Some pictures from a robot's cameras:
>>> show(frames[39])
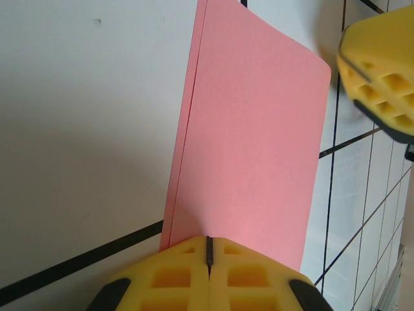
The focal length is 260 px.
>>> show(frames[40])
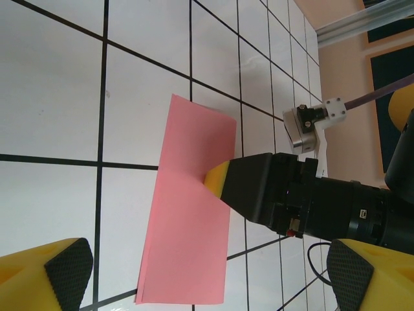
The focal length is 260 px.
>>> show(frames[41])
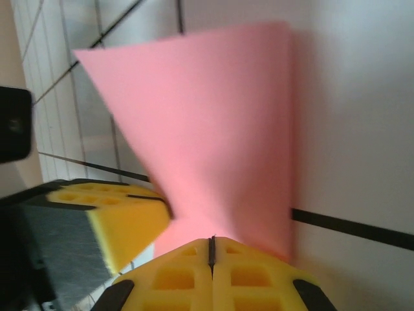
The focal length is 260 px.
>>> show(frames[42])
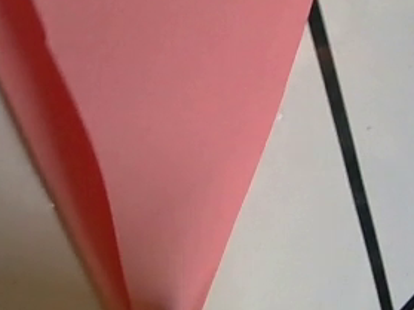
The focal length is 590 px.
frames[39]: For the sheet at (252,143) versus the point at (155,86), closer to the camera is the point at (155,86).
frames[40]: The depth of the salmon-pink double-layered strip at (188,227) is 25.5 centimetres.
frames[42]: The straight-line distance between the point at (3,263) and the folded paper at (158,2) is 4.1 centimetres.
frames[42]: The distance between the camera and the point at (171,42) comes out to 8.5 centimetres.
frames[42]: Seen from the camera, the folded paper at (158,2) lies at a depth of 8.2 centimetres.
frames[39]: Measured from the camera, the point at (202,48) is 8.2 centimetres away.
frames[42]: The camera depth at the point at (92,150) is 8.0 centimetres.
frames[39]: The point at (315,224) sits 17.2 centimetres from the camera.
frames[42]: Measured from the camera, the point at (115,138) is 8.2 centimetres away.
